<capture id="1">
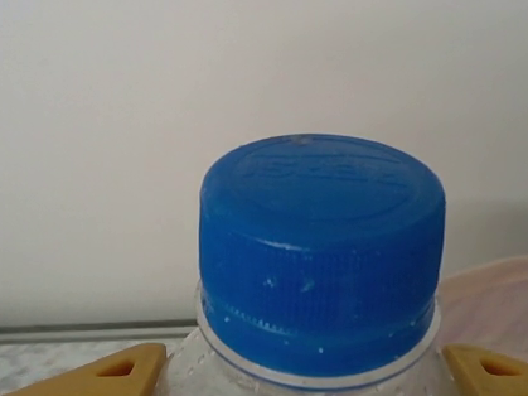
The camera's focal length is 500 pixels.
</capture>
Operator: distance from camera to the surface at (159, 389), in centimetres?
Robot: approx. 8.2cm
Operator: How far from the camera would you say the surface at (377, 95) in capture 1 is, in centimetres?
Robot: approx. 48.2cm
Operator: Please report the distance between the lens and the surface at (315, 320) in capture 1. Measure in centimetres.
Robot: approx. 6.8cm
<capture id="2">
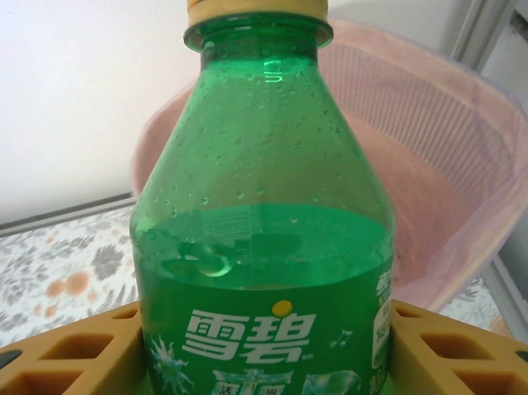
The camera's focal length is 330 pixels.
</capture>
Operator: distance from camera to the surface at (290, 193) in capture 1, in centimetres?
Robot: approx. 7.3cm
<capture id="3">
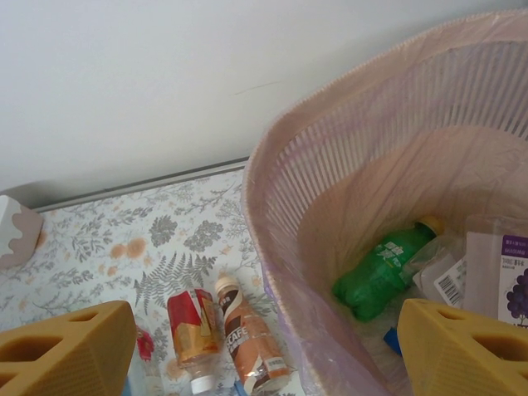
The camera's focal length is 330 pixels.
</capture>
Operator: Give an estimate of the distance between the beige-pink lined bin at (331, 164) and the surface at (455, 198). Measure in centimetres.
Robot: approx. 18.9cm
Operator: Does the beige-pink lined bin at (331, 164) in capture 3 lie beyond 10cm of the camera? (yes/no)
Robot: yes
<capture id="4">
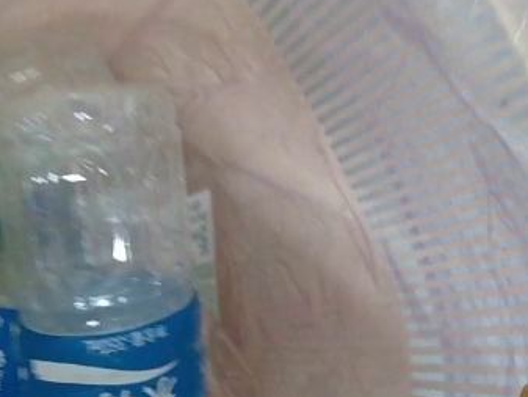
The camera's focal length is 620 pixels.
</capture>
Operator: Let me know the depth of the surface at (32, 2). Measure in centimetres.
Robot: approx. 22.8cm
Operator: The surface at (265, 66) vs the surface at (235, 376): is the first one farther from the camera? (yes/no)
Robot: no
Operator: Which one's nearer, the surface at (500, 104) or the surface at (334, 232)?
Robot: the surface at (500, 104)
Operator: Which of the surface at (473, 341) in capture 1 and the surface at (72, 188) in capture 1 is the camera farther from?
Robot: the surface at (72, 188) in capture 1
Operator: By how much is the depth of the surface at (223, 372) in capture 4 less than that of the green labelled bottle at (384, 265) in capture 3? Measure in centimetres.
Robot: 9.4cm
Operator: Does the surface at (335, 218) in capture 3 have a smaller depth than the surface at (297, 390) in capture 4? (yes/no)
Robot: no
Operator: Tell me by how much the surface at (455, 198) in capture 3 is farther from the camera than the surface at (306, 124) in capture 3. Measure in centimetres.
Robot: approx. 13.1cm
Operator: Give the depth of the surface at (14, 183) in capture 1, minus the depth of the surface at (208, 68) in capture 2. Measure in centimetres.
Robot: 55.6cm
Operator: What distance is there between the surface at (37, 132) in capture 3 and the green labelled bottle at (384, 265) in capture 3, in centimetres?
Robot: approx. 64.3cm
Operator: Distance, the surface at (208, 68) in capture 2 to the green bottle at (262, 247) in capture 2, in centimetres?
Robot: approx. 4.2cm
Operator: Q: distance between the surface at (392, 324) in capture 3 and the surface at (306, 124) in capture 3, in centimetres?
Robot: approx. 29.0cm
